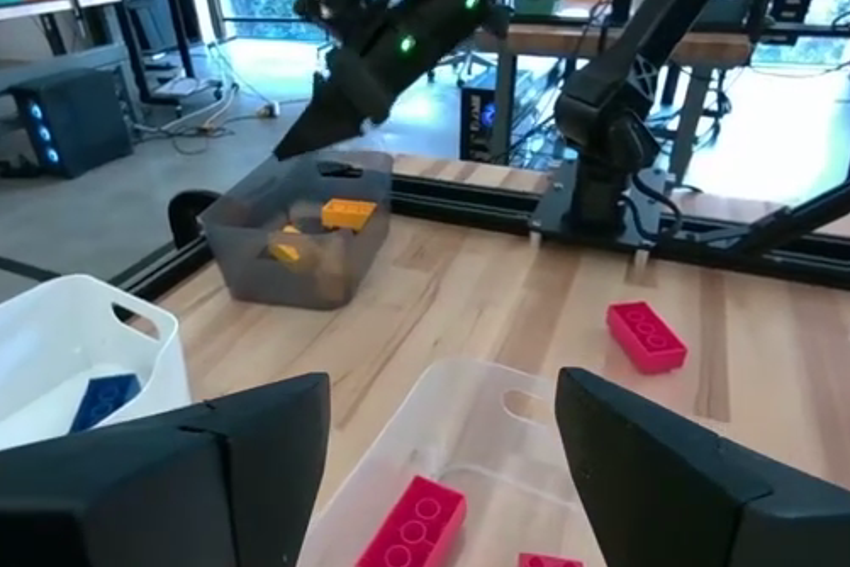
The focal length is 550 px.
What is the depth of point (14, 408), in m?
0.399
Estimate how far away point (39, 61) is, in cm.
312.4
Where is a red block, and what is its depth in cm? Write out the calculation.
Location: (399, 564)
Opposite edges: (383, 523), (443, 561)
Apparent size = sqrt((443 - 383)**2 + (561 - 523)**2) = 71 px
True size ~ 3.7 cm
Depth = focal length * true size / apparent size = 550 * 3.7 / 71 = 28.7 cm
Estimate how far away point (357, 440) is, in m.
0.381
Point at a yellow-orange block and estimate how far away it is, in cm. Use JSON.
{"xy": [346, 214], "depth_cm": 61.0}
